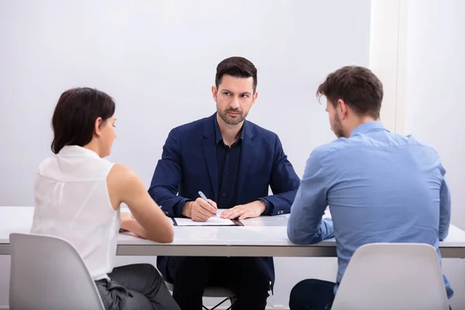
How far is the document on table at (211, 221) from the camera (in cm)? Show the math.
Edge pixels: (172, 221), (241, 221)
Real size ≈ 29.2 cm
Size in pixels = 241 − 172 = 69 px
Focal length ≈ 640 px
Distance from the camera = focal length × real size / size in pixels = 640 × 29.2 / 69 = 270.8 cm
